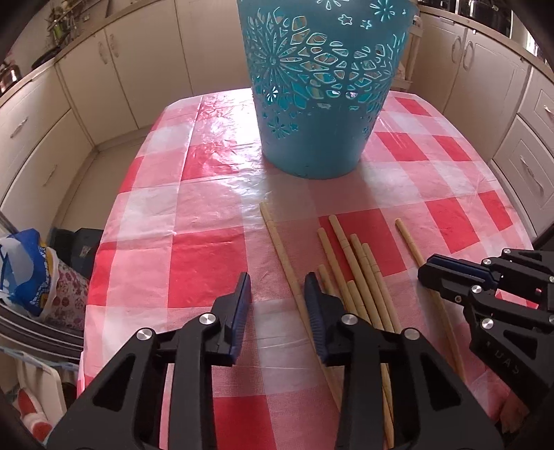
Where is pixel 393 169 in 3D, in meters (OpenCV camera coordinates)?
(0.119, -0.056, 0.185)

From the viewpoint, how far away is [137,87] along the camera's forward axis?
2.324 ft

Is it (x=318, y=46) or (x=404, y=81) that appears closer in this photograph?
(x=318, y=46)

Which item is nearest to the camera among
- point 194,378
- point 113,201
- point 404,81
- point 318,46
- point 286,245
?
point 194,378

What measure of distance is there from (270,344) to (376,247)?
97mm

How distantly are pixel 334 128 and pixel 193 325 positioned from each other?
13.9cm

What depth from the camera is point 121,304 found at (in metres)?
0.112

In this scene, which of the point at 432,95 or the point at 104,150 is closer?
the point at 432,95

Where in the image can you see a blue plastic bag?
(24, 270)

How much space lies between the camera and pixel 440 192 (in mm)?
169

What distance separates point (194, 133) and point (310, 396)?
0.865ft

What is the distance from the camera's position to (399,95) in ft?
0.947

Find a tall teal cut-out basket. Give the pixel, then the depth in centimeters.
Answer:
[322,87], 10.3 centimeters

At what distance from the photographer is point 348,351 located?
0.065 metres

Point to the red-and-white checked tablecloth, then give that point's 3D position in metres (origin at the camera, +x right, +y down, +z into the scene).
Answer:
(194, 263), at (-0.054, 0.026, 0.134)

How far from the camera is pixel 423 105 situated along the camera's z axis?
276 mm

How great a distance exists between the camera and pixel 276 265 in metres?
0.135

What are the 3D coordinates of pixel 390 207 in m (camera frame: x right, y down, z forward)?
(0.096, -0.015, 0.160)

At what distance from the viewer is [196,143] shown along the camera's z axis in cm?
20.8

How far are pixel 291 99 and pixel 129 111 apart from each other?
3.804 feet
